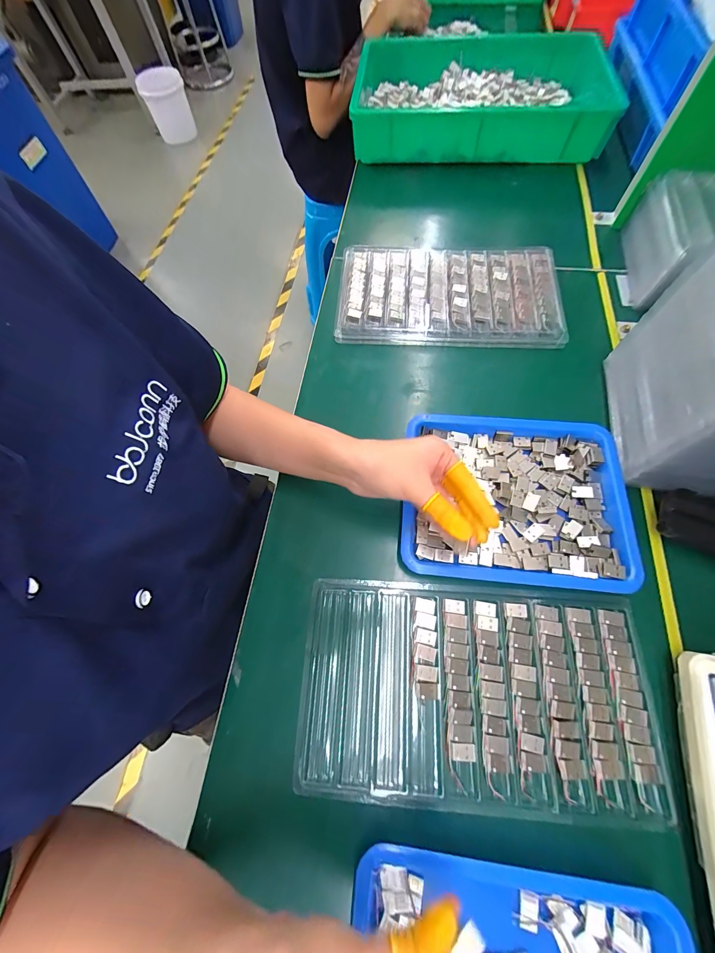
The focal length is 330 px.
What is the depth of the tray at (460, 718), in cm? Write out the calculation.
Edge pixels: (300, 696), (659, 728)
Actual size ~ 31.5 cm
Size in pixels = sqrt((659 - 300)**2 + (728 - 696)**2) = 360 px
Depth = focal length * actual size / size in pixels = 330 * 31.5 / 360 = 28.9 cm
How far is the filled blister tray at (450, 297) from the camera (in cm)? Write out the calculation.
Edge pixels: (339, 297), (560, 297)
Actual size ~ 30.9 cm
Size in pixels = 560 - 339 = 221 px
Depth = focal length * actual size / size in pixels = 330 * 30.9 / 221 = 46.1 cm
